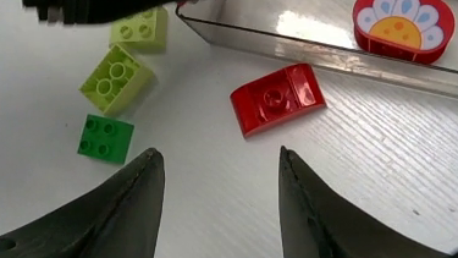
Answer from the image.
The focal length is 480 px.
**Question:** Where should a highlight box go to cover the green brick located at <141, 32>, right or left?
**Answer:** Left.

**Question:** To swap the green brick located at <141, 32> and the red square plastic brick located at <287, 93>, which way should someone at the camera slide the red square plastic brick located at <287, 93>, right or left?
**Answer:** Left.

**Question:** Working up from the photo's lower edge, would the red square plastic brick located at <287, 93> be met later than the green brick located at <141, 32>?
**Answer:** No.

